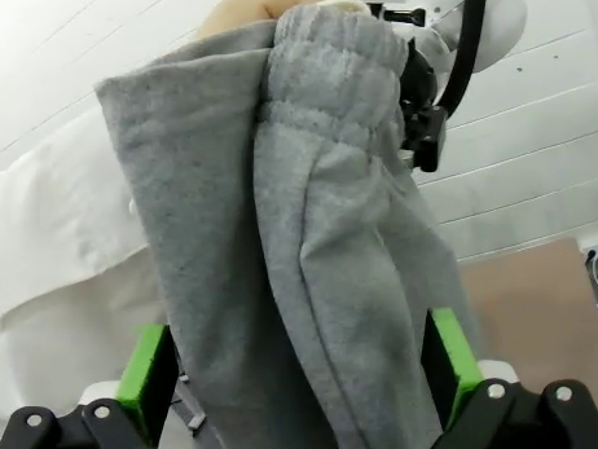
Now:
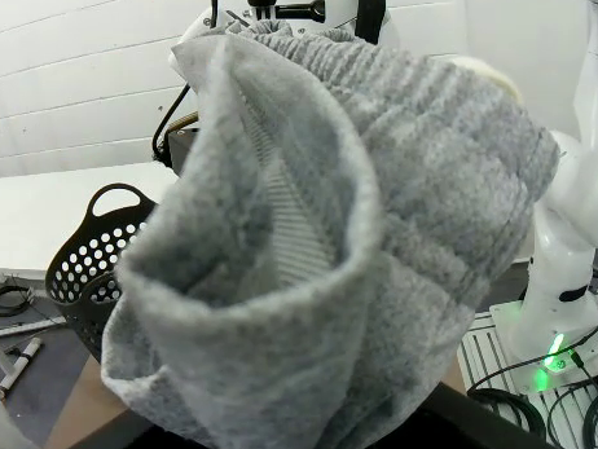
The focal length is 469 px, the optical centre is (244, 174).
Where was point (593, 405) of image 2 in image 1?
out of view
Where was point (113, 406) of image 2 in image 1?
hidden
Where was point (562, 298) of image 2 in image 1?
out of view
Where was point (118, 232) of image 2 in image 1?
hidden
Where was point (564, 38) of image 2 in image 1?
out of view
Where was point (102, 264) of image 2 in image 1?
hidden
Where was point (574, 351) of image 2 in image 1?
out of view
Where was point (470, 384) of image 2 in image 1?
out of view
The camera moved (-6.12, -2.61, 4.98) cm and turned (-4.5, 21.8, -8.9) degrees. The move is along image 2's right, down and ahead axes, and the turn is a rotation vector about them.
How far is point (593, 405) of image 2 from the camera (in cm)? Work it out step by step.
Same point in image 1: out of view, so can't triangulate
Depth by eye ≈ 55.7 cm
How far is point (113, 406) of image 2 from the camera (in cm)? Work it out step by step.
Same point in image 1: hidden, so can't triangulate
Depth by eye ≈ 62.3 cm
